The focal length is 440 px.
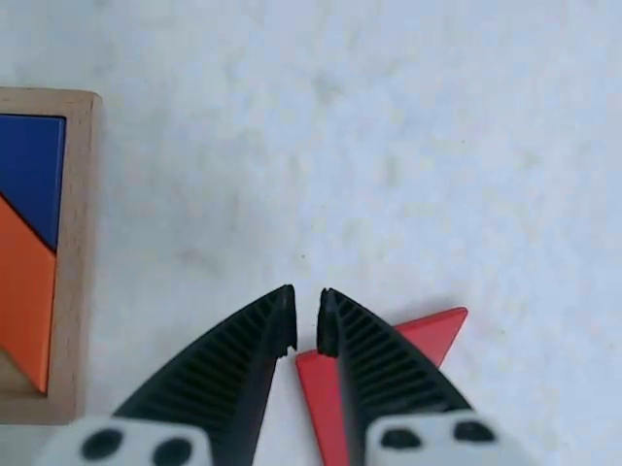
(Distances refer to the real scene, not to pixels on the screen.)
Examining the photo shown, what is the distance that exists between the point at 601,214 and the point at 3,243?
8.64 inches

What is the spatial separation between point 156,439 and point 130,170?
114 mm

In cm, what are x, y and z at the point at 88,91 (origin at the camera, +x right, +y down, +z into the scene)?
(-8.2, -5.0, 15.4)

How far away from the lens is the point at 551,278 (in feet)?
0.560

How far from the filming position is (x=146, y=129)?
0.162 meters

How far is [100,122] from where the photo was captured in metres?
0.161

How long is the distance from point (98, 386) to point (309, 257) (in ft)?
0.296

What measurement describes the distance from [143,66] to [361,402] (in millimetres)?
142

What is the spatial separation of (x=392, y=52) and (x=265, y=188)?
0.071 m

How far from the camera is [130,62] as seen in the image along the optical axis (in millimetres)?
162

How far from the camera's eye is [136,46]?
16.2cm

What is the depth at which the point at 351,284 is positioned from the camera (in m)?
0.166

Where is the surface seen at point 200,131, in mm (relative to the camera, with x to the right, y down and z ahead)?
(-45, -38, 163)

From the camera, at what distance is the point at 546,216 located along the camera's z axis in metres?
0.171

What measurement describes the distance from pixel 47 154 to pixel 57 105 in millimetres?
18

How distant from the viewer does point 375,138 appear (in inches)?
6.57

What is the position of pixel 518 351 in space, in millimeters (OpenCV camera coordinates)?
(76, 46, 170)

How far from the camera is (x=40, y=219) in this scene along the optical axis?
152 mm
